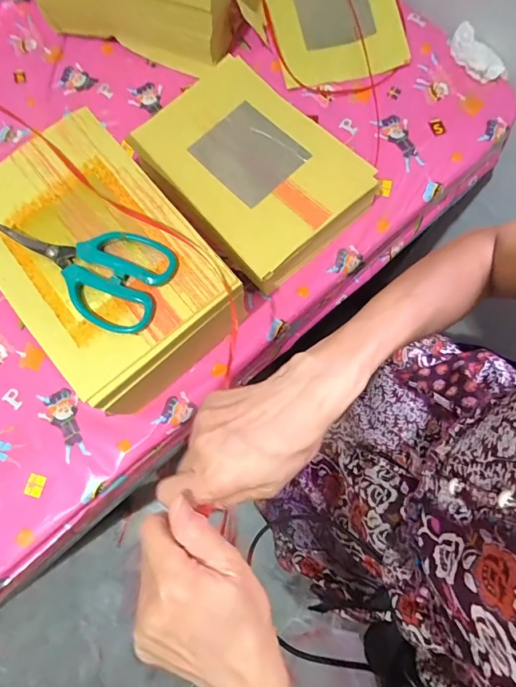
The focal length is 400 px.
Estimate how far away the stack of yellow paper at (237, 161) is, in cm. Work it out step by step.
Edges: (187, 89), (326, 245)
True span: about 23.8 cm
Apparent span = sqrt((326 - 187)^2 + (245 - 89)^2) = 209 px
Depth = focal length * true span / apparent span = 400 * 23.8 / 209 = 45.6 cm
